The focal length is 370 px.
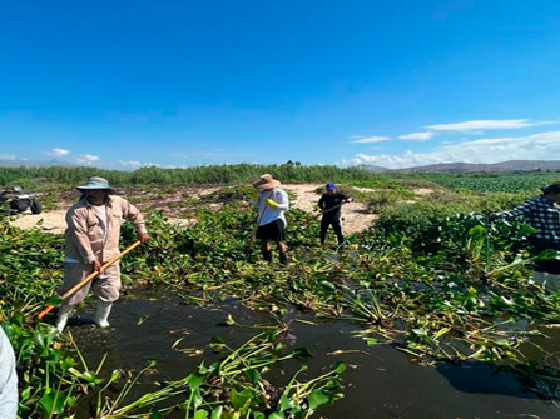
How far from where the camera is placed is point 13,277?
14.1 feet

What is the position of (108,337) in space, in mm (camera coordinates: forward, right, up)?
(3988, -1987, -1473)

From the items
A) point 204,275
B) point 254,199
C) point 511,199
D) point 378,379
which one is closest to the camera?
point 378,379

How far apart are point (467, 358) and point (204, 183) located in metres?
27.9

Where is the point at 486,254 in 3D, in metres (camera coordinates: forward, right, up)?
(6.78, 3.46, -0.78)

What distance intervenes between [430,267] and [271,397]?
476 centimetres

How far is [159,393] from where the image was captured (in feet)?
9.29

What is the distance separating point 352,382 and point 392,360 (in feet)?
1.95

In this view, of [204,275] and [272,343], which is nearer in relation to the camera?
[272,343]

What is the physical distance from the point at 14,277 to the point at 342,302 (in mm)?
4432

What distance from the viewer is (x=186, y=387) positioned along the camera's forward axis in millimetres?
3142

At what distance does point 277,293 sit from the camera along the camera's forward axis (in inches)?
219

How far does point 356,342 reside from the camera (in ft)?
14.0

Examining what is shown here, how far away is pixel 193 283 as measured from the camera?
19.3 feet

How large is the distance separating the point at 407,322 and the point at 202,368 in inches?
106

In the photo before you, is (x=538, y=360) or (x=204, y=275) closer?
(x=538, y=360)

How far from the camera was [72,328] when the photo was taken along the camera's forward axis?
4115mm

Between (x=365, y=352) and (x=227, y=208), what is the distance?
32.7ft

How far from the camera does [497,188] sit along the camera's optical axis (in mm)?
40279

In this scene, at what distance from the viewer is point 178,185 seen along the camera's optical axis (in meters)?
27.4

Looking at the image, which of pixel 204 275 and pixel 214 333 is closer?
pixel 214 333

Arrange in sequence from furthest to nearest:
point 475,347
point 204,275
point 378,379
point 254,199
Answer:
point 254,199 > point 204,275 > point 475,347 > point 378,379

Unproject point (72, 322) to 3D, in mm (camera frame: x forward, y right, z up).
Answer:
(4293, -2622, -1419)
